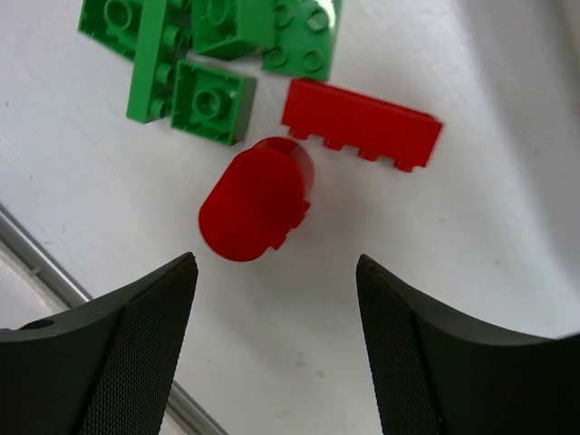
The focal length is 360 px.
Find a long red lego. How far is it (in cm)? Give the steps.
Location: (362, 122)
Opposite edges: (285, 102), (433, 148)
Size in pixels = √((433 - 285)² + (148 - 102)²) = 155 px
Real size ≈ 6.3 cm
Depth = focal length × real size / size in pixels = 360 × 6.3 / 155 = 14.6 cm
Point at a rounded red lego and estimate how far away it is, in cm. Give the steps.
Location: (255, 204)
Opposite edges: (223, 256), (298, 144)
Size in pixels = √((298 - 223)² + (256 - 144)²) = 135 px
Real size ≈ 6.8 cm
Depth = focal length × real size / size in pixels = 360 × 6.8 / 135 = 18.1 cm
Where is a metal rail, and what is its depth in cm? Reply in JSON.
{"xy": [54, 273], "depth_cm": 25.3}
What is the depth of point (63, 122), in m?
0.21
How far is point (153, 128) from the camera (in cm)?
19.6
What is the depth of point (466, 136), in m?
0.17
